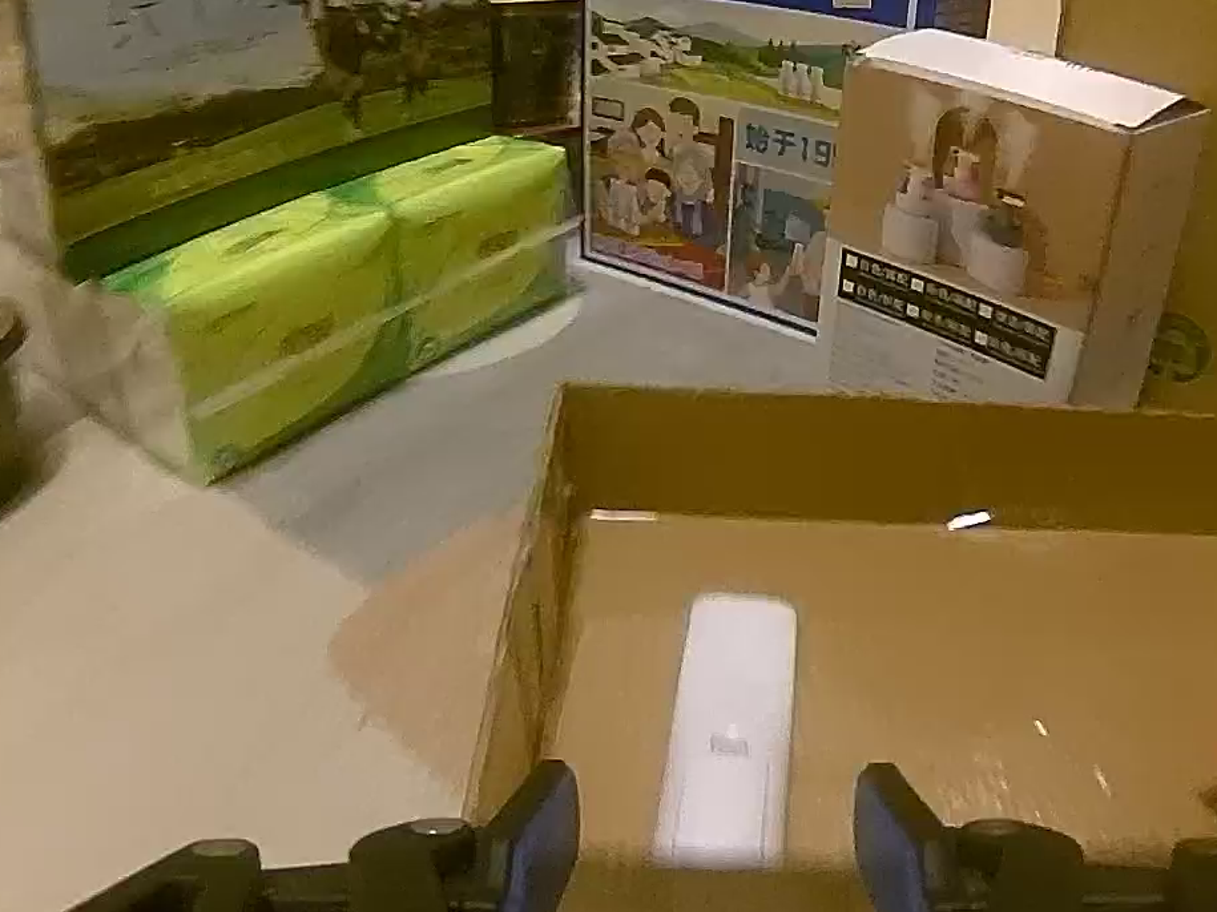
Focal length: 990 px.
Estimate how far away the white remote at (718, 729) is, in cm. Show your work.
True span ≈ 3.9 cm
Edges: (671, 726), (791, 736)
Span in the image = √((791 − 671)² + (736 − 726)²) = 120 px
Distance from the camera = focal length × true span / span in the image = 990 × 3.9 / 120 = 32.2 cm
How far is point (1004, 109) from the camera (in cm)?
35.3
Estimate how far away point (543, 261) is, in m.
0.55
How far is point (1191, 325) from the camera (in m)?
0.48
